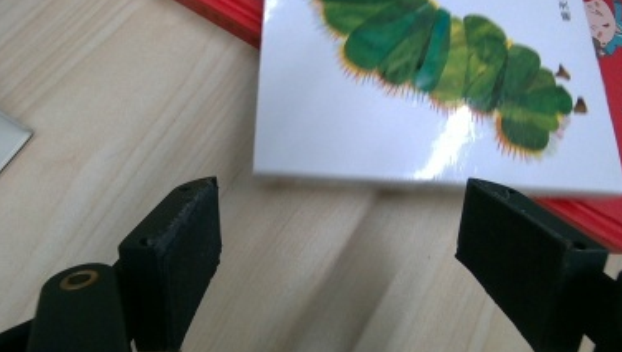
the spot at pixel [162, 9] depth beyond the spot at pixel [22, 189] ... 2.4 centimeters
sensor-to-pale wood-grain desk at [83, 144] distance ... 12.9 centimeters
the spot at pixel [323, 336] z distance from camera ... 12.5 centimeters
distance between the pale wood-grain desk at [83, 144] and the spot at pixel [478, 76] ... 14.4 centimeters
